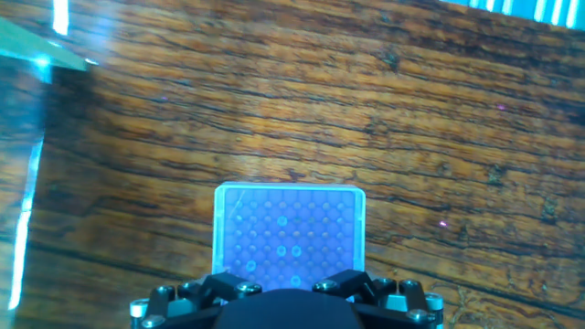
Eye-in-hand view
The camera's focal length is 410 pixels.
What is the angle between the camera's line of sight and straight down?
Around 4°.
